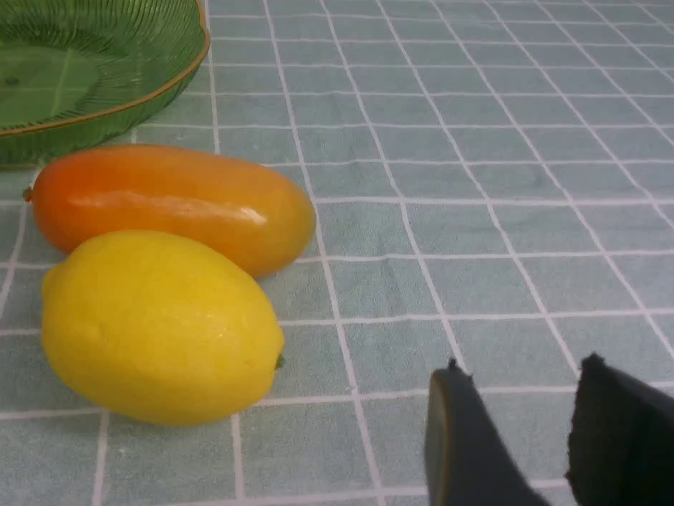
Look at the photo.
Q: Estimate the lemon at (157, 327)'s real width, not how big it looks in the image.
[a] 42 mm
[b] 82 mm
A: [b]
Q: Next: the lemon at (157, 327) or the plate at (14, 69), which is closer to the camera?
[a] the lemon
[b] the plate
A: [a]
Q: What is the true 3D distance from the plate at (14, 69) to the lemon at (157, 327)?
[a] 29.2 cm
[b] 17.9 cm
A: [a]
